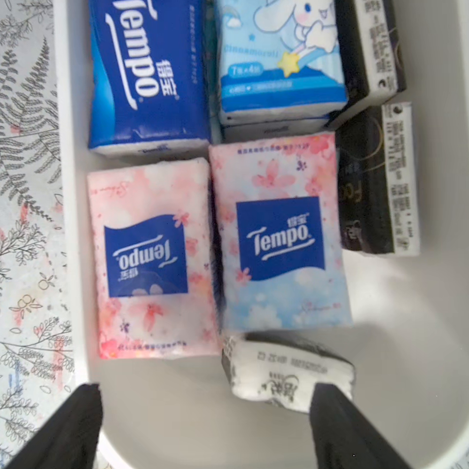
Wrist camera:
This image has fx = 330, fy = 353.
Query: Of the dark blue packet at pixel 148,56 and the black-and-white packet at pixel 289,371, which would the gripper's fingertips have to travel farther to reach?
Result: the dark blue packet
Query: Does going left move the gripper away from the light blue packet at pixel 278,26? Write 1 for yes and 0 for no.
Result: 1
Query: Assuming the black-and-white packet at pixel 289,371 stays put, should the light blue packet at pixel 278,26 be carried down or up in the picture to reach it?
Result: down
